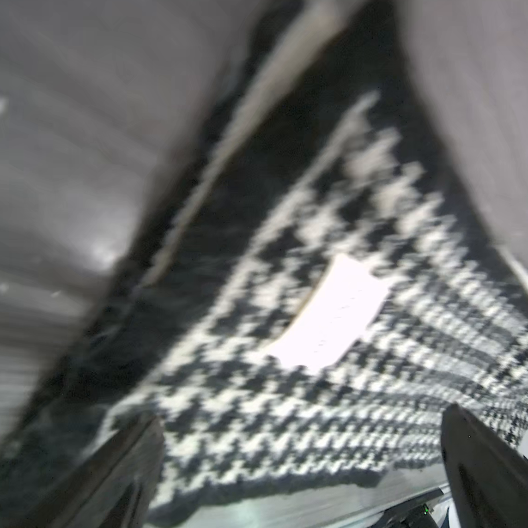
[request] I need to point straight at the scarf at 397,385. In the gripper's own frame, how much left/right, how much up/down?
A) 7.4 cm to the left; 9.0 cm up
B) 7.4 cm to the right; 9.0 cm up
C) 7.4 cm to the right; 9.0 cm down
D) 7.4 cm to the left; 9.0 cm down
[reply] C) 7.4 cm to the right; 9.0 cm down
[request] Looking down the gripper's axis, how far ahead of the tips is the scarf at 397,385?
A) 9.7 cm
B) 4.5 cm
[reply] A) 9.7 cm
